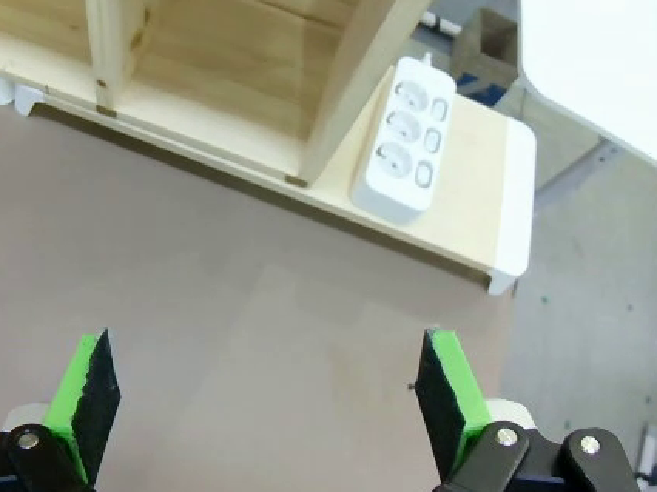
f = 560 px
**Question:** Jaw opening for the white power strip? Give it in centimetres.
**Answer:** 7.1 cm

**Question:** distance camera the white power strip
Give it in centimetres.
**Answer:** 52.9 cm

